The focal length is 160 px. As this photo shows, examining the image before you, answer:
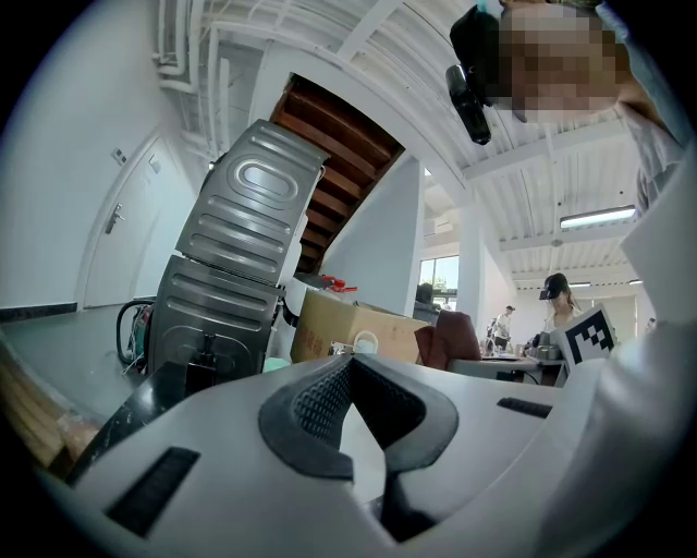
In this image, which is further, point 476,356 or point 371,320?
point 371,320

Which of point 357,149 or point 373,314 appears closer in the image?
point 373,314

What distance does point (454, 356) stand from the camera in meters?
0.16

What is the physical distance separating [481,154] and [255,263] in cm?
227.3

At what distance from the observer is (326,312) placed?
737mm

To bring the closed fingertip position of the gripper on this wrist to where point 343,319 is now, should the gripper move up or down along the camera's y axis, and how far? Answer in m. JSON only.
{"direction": "down", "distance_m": 0.128}

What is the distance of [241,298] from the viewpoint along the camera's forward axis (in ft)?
2.03

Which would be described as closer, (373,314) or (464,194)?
(373,314)

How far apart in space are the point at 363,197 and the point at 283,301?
140.9cm

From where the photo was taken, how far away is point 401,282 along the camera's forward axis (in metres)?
1.18

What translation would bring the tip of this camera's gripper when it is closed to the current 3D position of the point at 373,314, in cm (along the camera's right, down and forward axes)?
(8.6, 10.9, 52.2)

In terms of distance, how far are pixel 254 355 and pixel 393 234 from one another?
1.34 meters

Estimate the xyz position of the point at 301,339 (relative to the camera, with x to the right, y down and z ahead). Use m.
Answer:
(-0.272, 0.376, 0.875)

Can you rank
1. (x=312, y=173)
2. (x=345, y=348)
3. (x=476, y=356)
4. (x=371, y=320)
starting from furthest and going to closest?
(x=312, y=173), (x=371, y=320), (x=345, y=348), (x=476, y=356)

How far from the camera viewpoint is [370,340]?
572mm

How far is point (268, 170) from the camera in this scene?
0.69 meters

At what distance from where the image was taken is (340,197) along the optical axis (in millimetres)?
1869

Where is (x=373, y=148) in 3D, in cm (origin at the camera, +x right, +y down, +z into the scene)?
(24.0, -125.3, 141.5)

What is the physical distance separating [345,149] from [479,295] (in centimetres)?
198.5

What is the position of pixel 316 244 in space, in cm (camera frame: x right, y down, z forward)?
(-46.2, -40.5, 227.6)

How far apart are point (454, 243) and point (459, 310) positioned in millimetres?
2041

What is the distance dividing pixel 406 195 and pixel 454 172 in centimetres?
63.6

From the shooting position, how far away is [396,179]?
1626mm

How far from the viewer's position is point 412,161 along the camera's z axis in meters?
1.48

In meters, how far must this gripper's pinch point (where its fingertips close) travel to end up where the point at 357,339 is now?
0.51

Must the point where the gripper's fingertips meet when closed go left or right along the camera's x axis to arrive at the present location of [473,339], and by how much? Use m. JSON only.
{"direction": "right", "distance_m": 0.142}

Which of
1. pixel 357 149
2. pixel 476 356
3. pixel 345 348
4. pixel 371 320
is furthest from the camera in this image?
pixel 357 149
